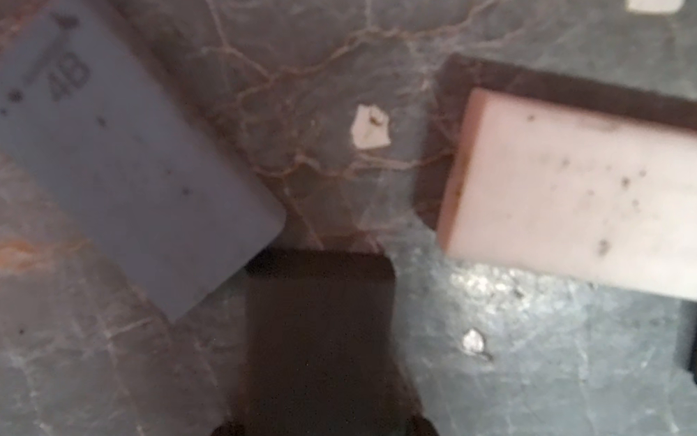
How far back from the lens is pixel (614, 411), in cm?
10.1
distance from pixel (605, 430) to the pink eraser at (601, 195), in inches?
2.1
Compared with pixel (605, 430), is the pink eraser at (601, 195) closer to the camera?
Yes.
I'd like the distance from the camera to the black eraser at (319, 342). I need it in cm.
8.0
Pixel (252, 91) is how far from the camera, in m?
0.075
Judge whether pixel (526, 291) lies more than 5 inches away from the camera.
No.
